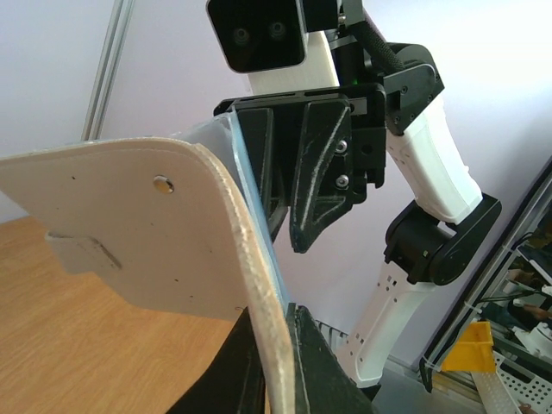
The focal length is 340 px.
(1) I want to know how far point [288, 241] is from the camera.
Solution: 83.5 cm
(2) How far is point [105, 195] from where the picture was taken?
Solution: 12.1 cm
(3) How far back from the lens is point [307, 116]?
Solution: 16.7 cm
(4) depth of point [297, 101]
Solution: 17.8 cm
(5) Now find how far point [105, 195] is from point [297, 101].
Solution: 10.6 cm
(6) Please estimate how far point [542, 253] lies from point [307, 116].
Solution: 73.0 cm
